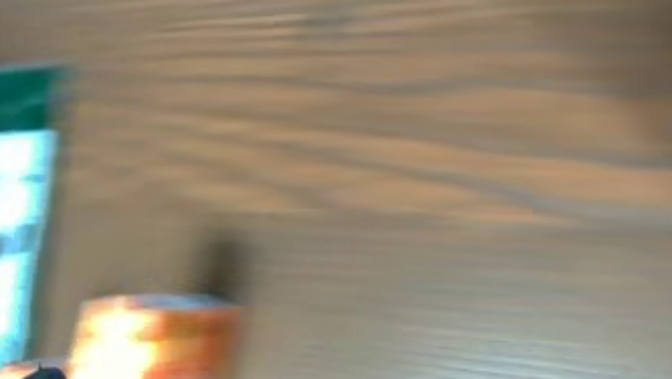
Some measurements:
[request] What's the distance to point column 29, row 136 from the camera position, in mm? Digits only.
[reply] 385
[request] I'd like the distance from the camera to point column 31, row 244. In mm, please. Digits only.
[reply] 372
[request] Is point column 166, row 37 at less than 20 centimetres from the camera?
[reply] no
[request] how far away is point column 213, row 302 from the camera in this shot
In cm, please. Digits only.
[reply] 29.8
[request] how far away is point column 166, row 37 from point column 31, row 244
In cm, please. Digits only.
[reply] 13.6
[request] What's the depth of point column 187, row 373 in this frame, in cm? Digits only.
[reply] 27.0
